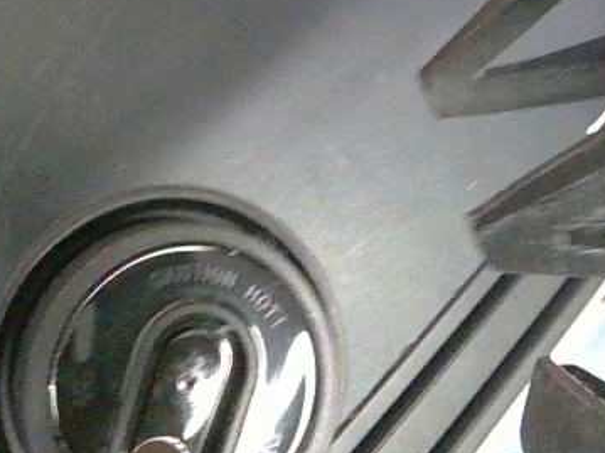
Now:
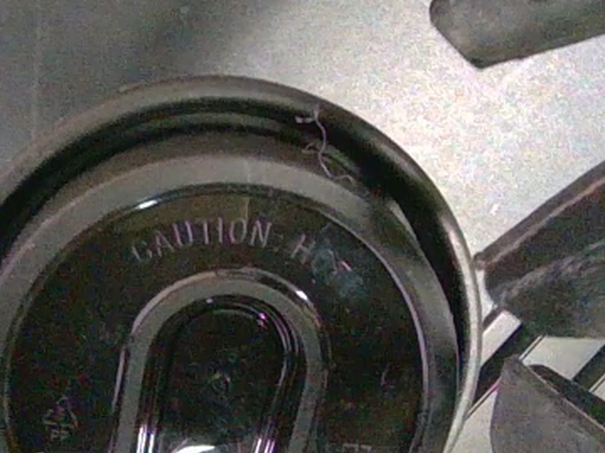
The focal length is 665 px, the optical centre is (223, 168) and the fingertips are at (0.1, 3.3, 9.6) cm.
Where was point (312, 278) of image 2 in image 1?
[259, 312]
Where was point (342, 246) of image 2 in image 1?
[278, 295]
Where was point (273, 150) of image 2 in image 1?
[243, 231]
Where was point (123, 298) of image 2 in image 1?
[142, 310]
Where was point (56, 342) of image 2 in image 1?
[91, 337]
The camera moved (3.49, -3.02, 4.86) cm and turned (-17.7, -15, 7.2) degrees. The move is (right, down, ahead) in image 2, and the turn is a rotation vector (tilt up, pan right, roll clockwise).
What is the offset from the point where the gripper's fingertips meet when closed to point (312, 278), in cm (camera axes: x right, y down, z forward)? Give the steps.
Same point in image 1: (259, 312)
Lens distortion: small
Corrected for the turn = (259, 312) rotated by (17.7, 15, -7.2) degrees = (445, 88)
Shift in y = 88 − 278 = -190 px
Pixels from centre = 88 − 168 = -80 px
Depth = (focal length × move down − pixels from centre × move ahead) ÷ shift = (665 × (-3.02) − (-80) × 4.86) ÷ (-190) = (-2008.3 − (-388.8)) ÷ (-190) = -1619.5 ÷ (-190) = 8.5 cm
Right of the camera = (x − centre x) × depth ÷ focal length = (312 − 223) × 8.5 ÷ 665 = 1.1 cm
Down from the camera = (y − centre y) × depth ÷ focal length = (278 − 168) × 8.5 ÷ 665 = 1.4 cm
From the fingertips = (right, down, depth) − fingertips = (1.1, 1.4, 8.5) − (0.1, 3.3, 9.6) = (1.0, -1.9, -1.1) cm
Between the fingers? no
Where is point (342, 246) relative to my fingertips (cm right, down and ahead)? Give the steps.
Same point in image 1: (278, 295)
Lens distortion: small
Corrected for the turn = (278, 295) rotated by (17.7, 15, -7.2) degrees = (464, 69)
Shift in y = 69 − 246 = -177 px
Pixels from centre = 69 − 168 = -99 px
Depth = (focal length × move down − pixels from centre × move ahead) ÷ shift = (665 × (-3.02) − (-99) × 4.86) ÷ (-177) = (-2008.3 − (-481.14)) ÷ (-177) = -1527.16 ÷ (-177) = 8.6 cm
Right of the camera = (x − centre x) × depth ÷ focal length = (342 − 223) × 8.6 ÷ 665 = 1.5 cm
Down from the camera = (y − centre y) × depth ÷ focal length = (246 − 168) × 8.6 ÷ 665 = 1.0 cm
From the fingertips = (right, down, depth) − fingertips = (1.5, 1.0, 8.6) − (0.1, 3.3, 9.6) = (1.4, -2.3, -1.0) cm
Between the fingers? no
